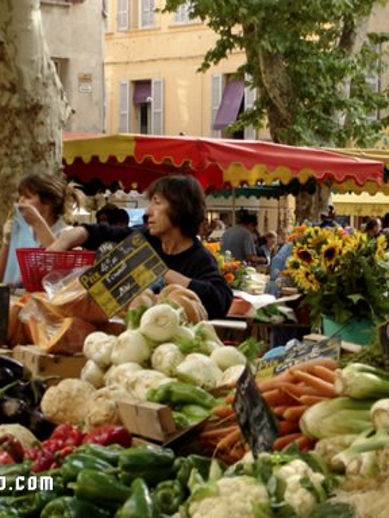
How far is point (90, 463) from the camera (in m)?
3.047
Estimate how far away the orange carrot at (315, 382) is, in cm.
318.4
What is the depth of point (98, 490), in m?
2.910
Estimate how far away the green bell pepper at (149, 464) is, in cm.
300.6
